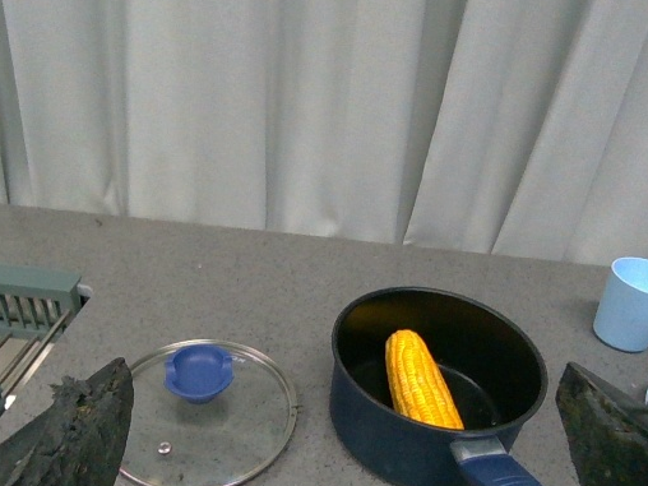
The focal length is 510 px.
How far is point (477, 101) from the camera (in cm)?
59.8
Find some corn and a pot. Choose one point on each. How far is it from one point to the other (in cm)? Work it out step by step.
Corn: pixel (420, 394), depth ~ 40.8 cm
Pot: pixel (494, 371), depth ~ 46.6 cm
Gap across the image ~ 8.3 cm
Depth gap = 46.6 - 40.8 = 5.8 cm
Distance = sqrt(gap across the image**2 + depth gap**2) = sqrt(8.3**2 + 5.8**2) = 10.1 cm
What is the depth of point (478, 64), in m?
0.57
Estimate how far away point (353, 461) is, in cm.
41.8
